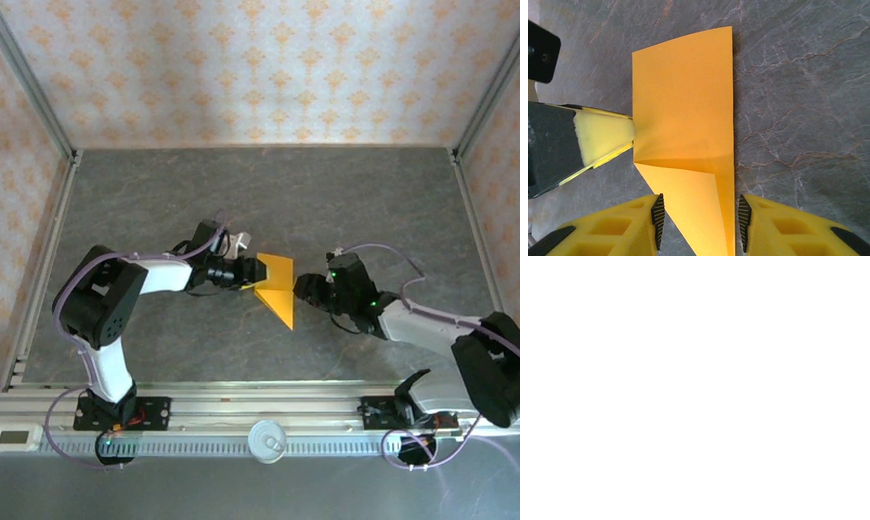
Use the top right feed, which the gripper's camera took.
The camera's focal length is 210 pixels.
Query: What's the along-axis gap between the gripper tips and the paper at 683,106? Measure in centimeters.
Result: 8.4 centimeters
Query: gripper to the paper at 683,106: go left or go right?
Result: Left
